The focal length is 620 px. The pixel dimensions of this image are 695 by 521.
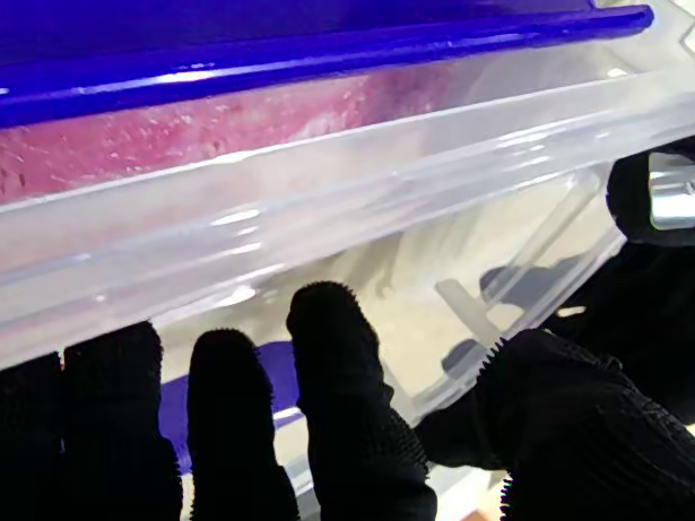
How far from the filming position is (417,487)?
0.106 m

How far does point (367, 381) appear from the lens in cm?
11.4

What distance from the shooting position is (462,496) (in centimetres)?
58.2

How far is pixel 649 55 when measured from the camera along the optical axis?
12.3 centimetres

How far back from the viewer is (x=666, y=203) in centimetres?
12.3

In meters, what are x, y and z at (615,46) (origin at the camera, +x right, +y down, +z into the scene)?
(0.049, -0.039, 0.121)

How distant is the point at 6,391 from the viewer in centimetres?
10.1

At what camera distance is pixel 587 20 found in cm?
11.4

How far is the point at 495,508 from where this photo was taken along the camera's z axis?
58.9 cm

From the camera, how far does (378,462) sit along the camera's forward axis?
10.5 cm
